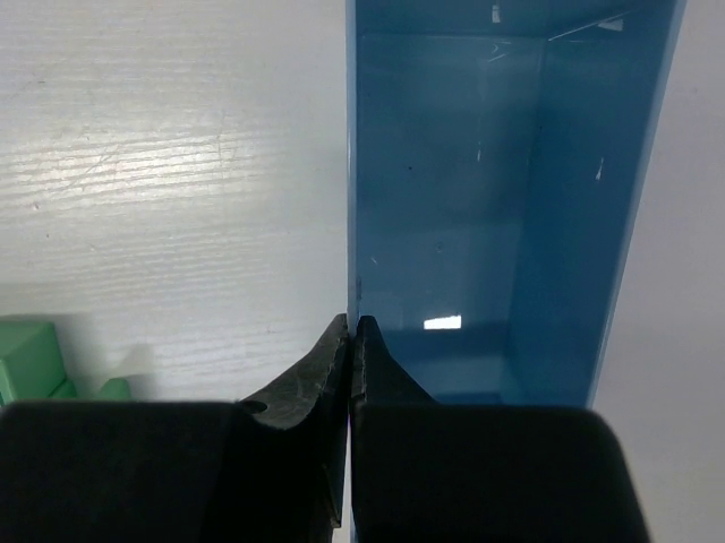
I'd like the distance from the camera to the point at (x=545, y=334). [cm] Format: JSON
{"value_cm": 18.6}
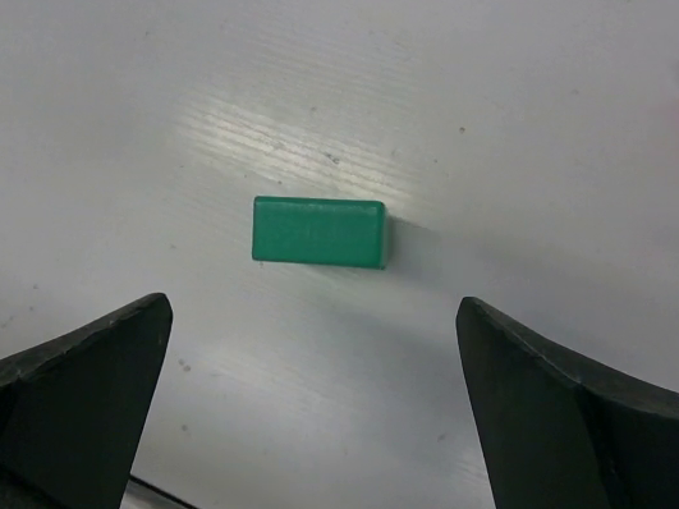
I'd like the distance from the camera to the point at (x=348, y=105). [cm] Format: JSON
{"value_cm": 29.5}
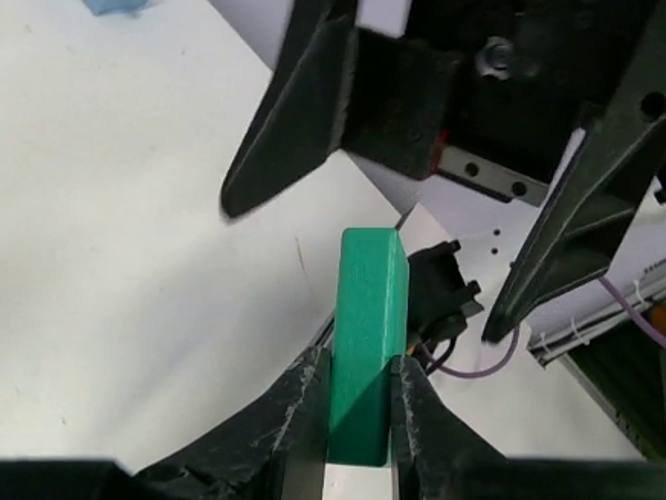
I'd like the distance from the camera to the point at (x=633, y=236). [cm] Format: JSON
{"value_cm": 80.2}
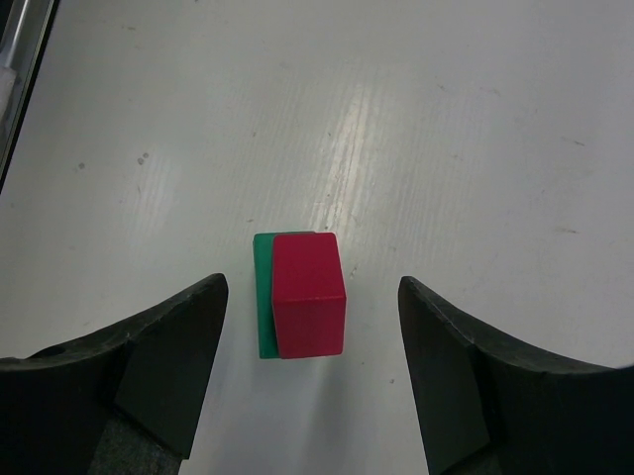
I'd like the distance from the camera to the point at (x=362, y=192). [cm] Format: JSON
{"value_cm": 26.4}
